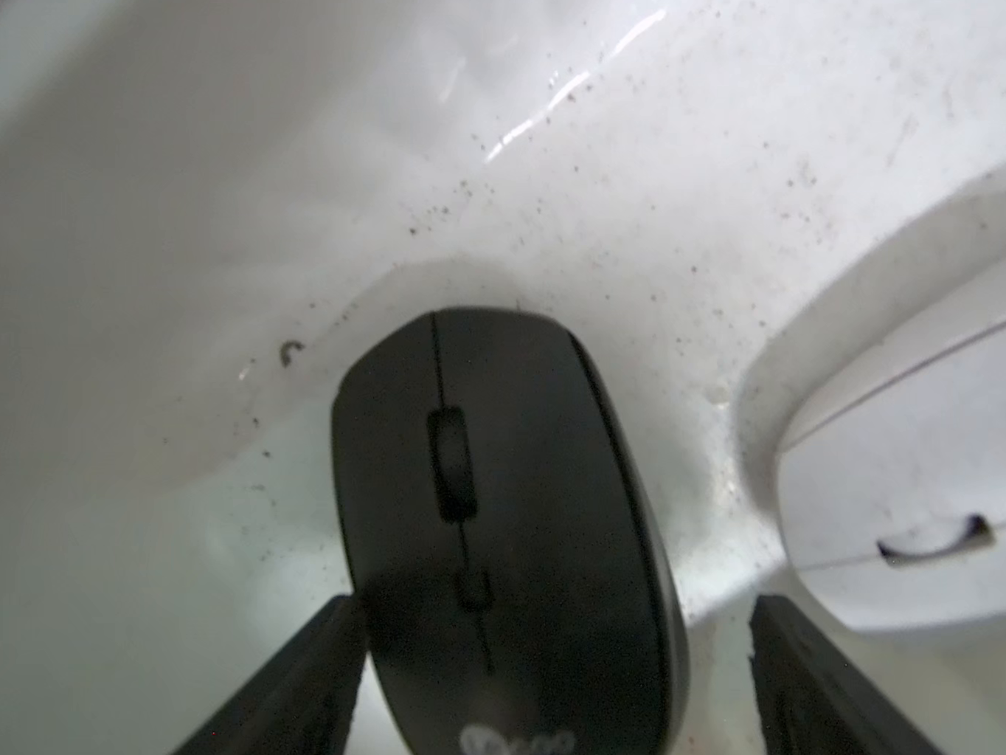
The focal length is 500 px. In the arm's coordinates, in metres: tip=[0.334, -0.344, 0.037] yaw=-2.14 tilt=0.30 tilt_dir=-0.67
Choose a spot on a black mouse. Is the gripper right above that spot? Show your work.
Black mouse: pixel (500, 545)
Spot straight below the gripper: (566, 619)
Offset right in the picture ≈ -0.011 m
Offset up in the picture ≈ 0.018 m
Picture right, in the arm's axes = (cos(yaw), sin(yaw)) = (cos(-2.14), sin(-2.14)) = (-0.539, -0.842)
Picture up, in the arm's axes = (-sin(yaw), cos(yaw)) = (0.842, -0.539)
Move = offset right * picture right + offset up * picture up = -0.011 * (-0.539, -0.842) + 0.018 * (0.842, -0.539) = (0.021, 0.000) m
New position = tip + move = (0.334, -0.344) + (0.021, 0.000) = (0.355, -0.344) m
Distance to move = sqrt(0.021^2 + 0.000^2) = 0.021 m
Lined up (within 0.02 m)? 0.021 >= 0.02, so no
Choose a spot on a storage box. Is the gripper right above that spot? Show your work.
Storage box: pixel (569, 101)
Spot straight below the gripper: (566, 619)
Offset right in the picture ≈ 0.002 m
Offset up in the picture ≈ 0.090 m
Picture right, in the arm's axes = (cos(yaw), sin(yaw)) = (cos(-2.14), sin(-2.14)) = (-0.539, -0.842)
Picture up, in the arm's axes = (-sin(yaw), cos(yaw)) = (0.842, -0.539)
Move = offset right * picture right + offset up * picture up = 0.002 * (-0.539, -0.842) + 0.090 * (0.842, -0.539) = (0.075, -0.050) m
New position = tip + move = (0.334, -0.344) + (0.075, -0.050) = (0.409, -0.394) m
Distance to move = sqrt(0.075^2 + (-0.050)^2) = 0.090 m
Lined up (within 0.02 m)? 0.090 >= 0.02, so no
